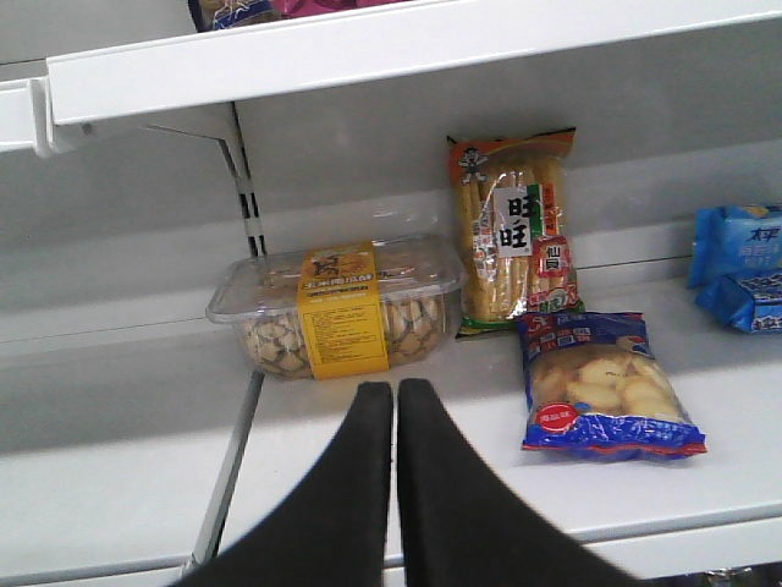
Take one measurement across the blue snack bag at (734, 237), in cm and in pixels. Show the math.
True span: about 6.7 cm
Opposite edges: (734, 206), (734, 272)
Span in the image = 272 - 206 = 66 px
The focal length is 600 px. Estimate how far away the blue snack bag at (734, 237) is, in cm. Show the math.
Distance from the camera = focal length * true span / span in the image = 600 * 6.7 / 66 = 60.9 cm
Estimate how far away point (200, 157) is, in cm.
64.3
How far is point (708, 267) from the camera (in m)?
0.634
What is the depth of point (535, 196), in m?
0.608
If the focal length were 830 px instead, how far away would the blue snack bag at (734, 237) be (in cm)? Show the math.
Distance from the camera = focal length * true span / span in the image = 830 * 6.7 / 66 = 84.3 cm
